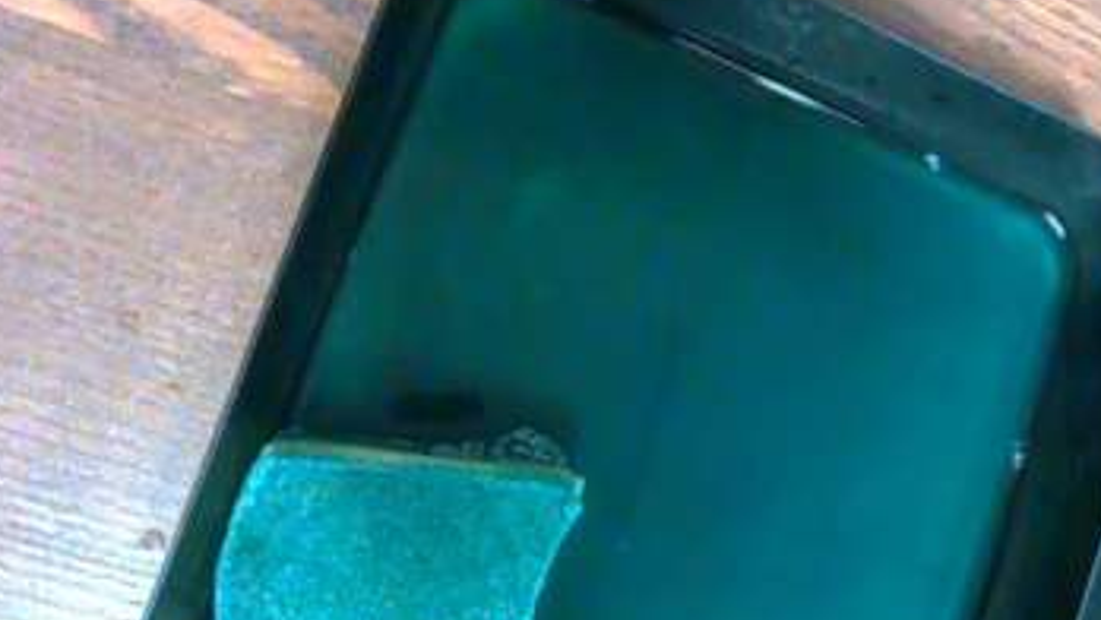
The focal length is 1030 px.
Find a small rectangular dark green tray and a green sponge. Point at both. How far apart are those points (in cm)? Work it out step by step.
Small rectangular dark green tray: pixel (703, 241), depth ≈ 25.4 cm
Green sponge: pixel (387, 548), depth ≈ 20.6 cm
Gap in the image plane ≈ 9.5 cm
Depth gap = 25.4 − 20.6 = 4.8 cm
Straight-line distance = √(gap in the image plane² + depth gap²) = √(9.5² + 4.8²) = 10.6 cm
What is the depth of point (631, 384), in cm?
24.8
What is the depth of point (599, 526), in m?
0.246
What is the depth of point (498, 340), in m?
0.240
